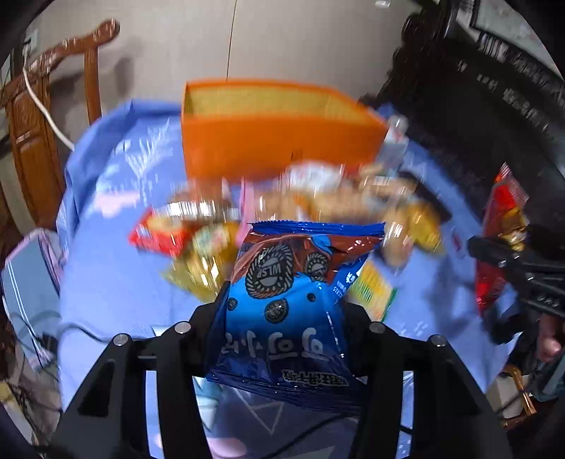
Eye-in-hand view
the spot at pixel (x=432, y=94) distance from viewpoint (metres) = 0.443
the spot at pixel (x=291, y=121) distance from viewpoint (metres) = 0.262
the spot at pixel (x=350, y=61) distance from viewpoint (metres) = 0.475
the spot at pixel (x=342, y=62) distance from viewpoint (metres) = 0.476
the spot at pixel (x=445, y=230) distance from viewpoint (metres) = 0.359
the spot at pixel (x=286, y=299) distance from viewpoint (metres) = 0.087
